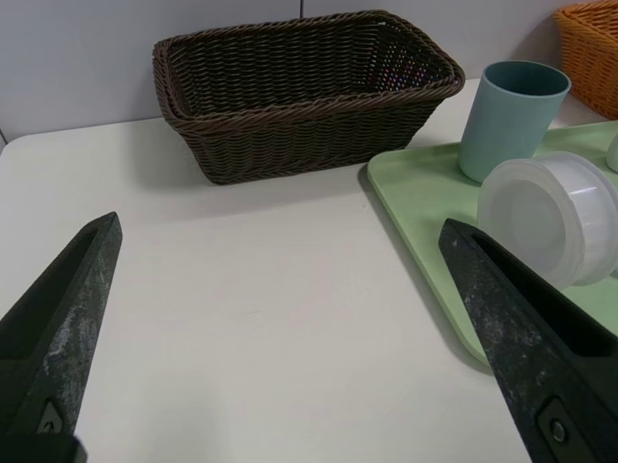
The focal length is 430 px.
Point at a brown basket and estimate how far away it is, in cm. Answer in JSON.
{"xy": [307, 87], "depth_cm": 56.0}
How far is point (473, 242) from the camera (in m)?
0.113
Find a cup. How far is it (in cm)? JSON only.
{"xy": [529, 84], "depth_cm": 40.6}
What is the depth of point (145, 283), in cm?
38.2
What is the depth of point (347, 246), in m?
0.398
